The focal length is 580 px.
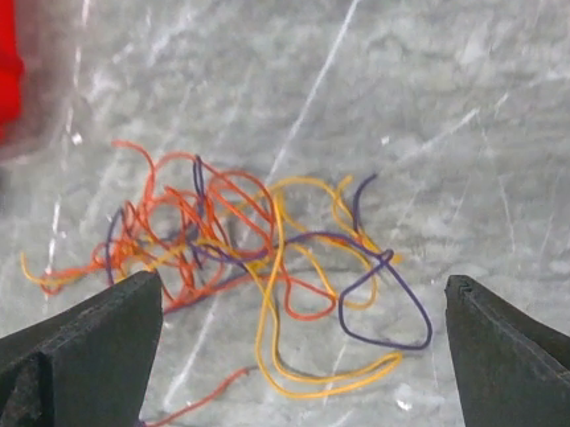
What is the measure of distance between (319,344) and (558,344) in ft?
0.655

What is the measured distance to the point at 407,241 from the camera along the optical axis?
0.895ft

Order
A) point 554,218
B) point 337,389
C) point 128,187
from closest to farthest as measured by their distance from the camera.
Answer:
point 554,218, point 337,389, point 128,187

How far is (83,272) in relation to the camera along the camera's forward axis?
0.356m

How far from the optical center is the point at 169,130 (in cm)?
34.3

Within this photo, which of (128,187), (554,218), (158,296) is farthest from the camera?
(128,187)

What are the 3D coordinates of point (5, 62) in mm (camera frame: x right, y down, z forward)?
(-181, -98, 384)

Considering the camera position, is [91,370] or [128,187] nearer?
[91,370]

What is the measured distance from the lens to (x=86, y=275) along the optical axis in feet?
1.163

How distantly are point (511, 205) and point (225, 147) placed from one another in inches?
6.16

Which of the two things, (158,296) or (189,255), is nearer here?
(158,296)

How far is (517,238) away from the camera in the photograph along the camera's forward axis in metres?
0.252

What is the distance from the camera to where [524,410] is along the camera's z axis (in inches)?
3.47

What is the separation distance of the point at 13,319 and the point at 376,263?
0.241m

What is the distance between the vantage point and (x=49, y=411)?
3.61 inches

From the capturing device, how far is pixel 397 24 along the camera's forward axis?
290 mm

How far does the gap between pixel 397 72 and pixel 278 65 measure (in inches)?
2.69

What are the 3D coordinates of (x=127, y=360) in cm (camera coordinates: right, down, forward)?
(-3.4, 3.2, 12.6)

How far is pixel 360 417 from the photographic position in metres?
0.271

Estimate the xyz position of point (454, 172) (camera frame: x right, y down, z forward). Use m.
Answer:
(0.080, -0.019, 0.268)

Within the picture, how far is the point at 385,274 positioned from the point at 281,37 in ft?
0.471

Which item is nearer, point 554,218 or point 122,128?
point 554,218

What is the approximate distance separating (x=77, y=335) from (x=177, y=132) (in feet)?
0.818
